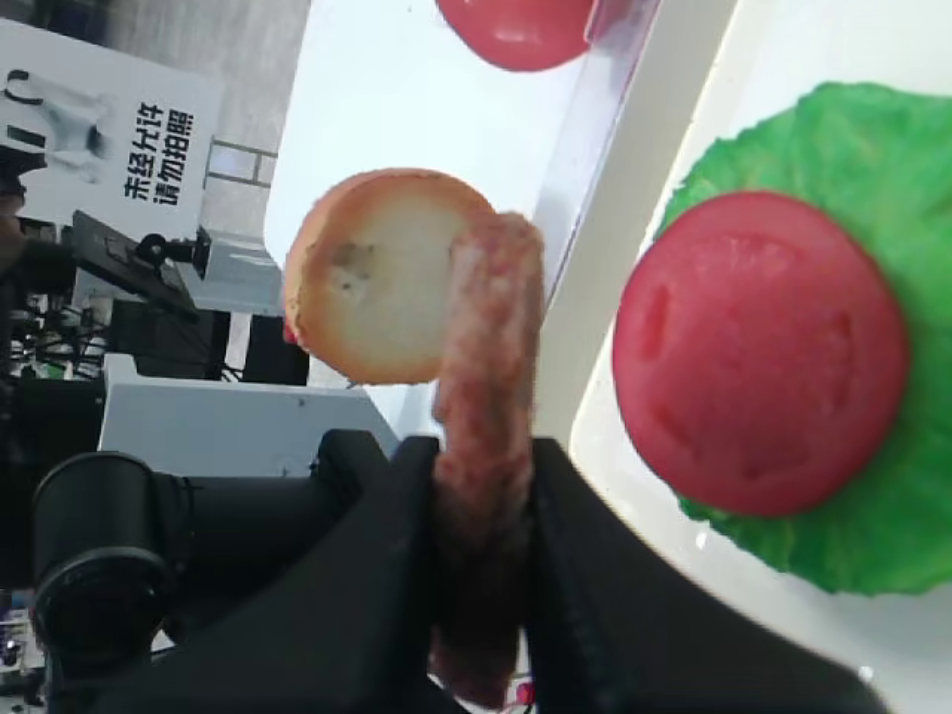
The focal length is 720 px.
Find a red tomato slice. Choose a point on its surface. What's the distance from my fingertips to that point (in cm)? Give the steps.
Where the fingertips would meet: pixel (477, 483), depth ≈ 12.2 cm
Red tomato slice: pixel (762, 345), depth ≈ 18.0 cm
Ahead = object depth - fingertip depth = 18.0 - 12.2 = 5.8 cm
Right of the fingertips ≈ 7.0 cm
Down from the fingertips ≈ -2.2 cm
Distance = √(ahead² + right² + down²) = √(5.8² + 7.0² + (-2.2)²) = 9.4 cm
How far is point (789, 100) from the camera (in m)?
0.222
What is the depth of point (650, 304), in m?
0.210
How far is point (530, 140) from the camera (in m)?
0.336
